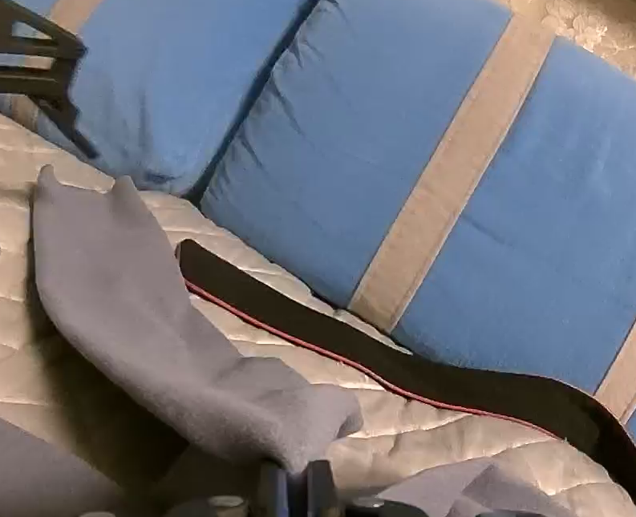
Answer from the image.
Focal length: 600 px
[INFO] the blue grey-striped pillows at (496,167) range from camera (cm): 47.8
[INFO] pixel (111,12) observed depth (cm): 51.5
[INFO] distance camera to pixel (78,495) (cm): 18.7
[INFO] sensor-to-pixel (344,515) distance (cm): 10.1
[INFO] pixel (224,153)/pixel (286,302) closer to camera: pixel (286,302)
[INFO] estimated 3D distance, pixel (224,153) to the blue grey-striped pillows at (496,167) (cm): 24.6
